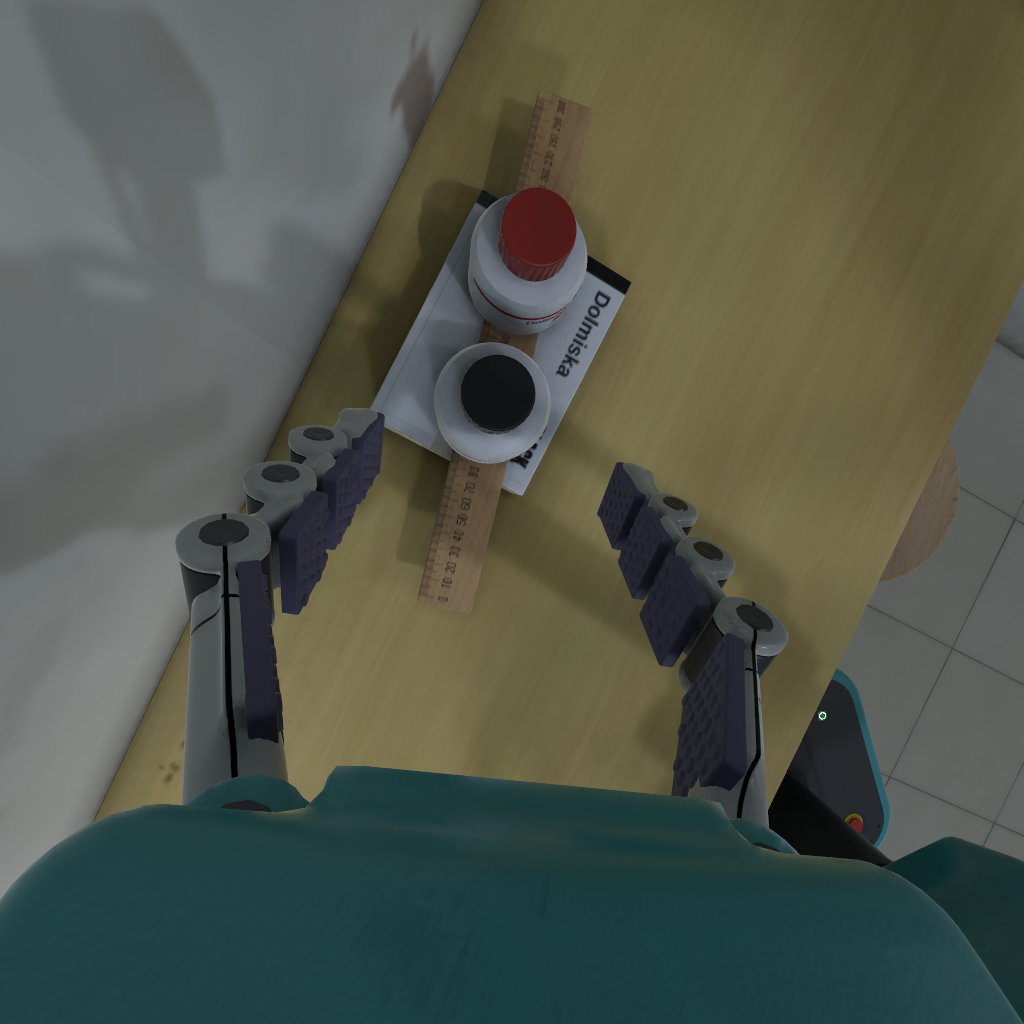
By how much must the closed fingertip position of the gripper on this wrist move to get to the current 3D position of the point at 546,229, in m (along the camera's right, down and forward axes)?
(0.021, -0.123, 0.063)

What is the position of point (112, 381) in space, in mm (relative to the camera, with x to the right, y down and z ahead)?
(-134, -44, 153)

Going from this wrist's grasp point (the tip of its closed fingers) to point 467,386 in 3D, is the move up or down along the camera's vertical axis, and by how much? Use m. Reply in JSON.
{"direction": "up", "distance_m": 0.050}

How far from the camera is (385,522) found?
0.313m

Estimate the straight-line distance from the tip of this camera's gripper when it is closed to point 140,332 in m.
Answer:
0.133

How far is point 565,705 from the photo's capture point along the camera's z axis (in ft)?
1.116

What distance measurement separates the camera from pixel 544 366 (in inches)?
11.04

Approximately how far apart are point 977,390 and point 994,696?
34.41 inches

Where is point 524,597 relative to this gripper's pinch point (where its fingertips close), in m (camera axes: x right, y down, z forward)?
(0.014, 0.071, 0.181)

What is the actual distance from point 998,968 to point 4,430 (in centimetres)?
87.6

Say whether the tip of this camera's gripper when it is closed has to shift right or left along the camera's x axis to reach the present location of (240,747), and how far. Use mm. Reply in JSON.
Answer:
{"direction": "left", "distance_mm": 31}

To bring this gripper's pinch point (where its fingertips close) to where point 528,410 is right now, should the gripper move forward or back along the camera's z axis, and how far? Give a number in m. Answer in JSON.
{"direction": "forward", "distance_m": 0.068}

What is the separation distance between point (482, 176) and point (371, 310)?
0.385ft

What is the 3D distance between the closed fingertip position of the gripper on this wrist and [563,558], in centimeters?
19.2

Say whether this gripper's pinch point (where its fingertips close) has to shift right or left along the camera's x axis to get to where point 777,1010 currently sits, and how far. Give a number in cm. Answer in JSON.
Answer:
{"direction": "right", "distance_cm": 2.4}

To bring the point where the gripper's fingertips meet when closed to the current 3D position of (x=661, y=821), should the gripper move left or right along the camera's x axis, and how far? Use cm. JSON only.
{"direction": "right", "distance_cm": 2.0}

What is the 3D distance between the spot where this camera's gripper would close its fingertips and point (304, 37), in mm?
178

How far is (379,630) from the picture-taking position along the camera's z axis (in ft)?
1.043

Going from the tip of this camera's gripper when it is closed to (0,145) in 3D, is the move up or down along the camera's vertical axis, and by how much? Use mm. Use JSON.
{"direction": "up", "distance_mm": 69}

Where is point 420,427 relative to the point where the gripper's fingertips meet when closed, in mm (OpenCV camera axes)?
(-50, -42, 124)
